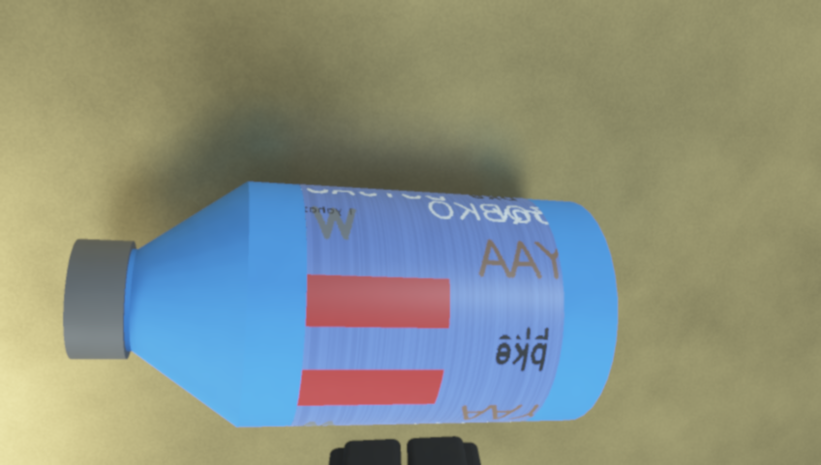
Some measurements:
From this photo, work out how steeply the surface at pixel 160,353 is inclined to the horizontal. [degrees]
39
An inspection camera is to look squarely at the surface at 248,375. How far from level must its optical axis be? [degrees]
89
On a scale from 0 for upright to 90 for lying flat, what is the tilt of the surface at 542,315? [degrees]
64
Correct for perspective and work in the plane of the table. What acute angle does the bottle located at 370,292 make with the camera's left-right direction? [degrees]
8
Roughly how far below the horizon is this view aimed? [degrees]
64
